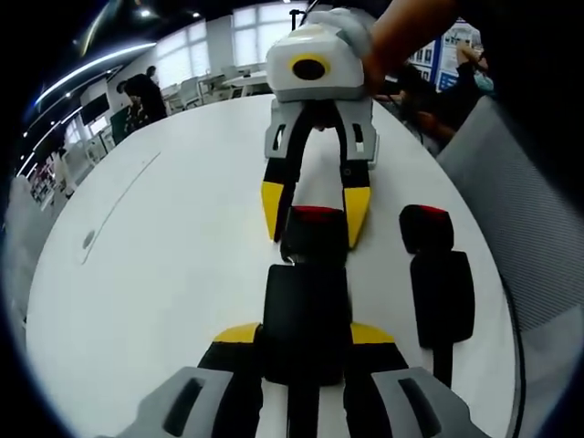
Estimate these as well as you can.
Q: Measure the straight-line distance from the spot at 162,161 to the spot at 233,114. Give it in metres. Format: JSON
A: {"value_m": 0.240}
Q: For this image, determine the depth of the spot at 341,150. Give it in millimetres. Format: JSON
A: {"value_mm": 154}
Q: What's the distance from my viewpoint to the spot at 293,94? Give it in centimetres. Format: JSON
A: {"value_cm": 13.4}
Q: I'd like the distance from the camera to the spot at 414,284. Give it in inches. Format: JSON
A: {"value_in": 5.2}
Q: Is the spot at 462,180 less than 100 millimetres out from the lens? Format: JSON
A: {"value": false}
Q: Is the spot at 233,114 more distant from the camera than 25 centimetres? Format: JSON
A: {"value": true}
